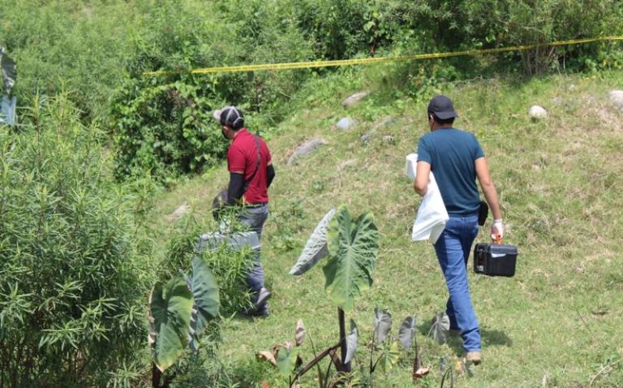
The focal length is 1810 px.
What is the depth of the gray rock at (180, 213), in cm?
1938.3
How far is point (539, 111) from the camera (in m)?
18.187
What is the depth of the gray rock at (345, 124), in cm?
2040.6
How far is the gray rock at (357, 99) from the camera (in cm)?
2135.9
